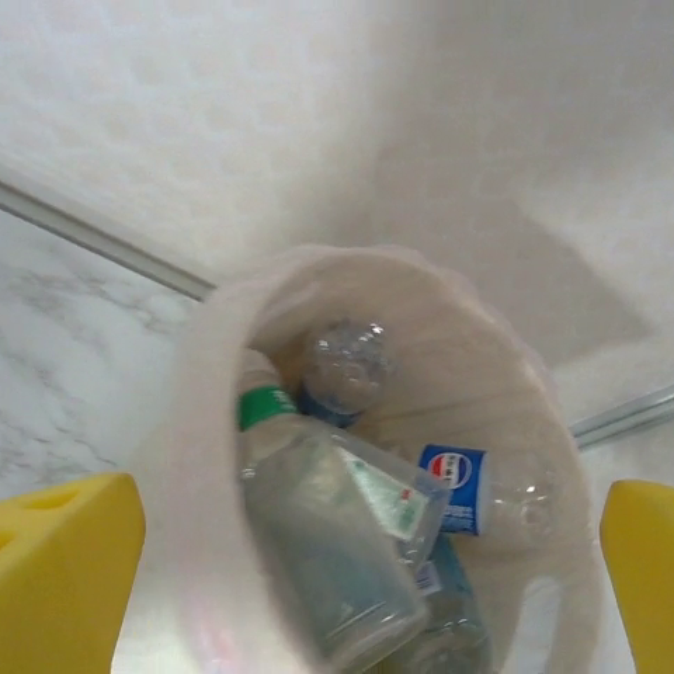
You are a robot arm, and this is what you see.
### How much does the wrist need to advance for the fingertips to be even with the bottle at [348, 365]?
8.7 in

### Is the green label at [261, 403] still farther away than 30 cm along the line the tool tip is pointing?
nope

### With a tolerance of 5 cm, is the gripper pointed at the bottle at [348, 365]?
nope

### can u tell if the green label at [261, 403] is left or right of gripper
left

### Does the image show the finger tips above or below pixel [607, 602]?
above

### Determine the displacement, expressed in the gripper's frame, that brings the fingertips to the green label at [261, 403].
2.2 in to the left, 3.7 in down, 6.1 in forward

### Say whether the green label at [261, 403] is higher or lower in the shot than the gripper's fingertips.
higher

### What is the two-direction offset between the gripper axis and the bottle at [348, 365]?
0.6 in to the left, 4.5 in down

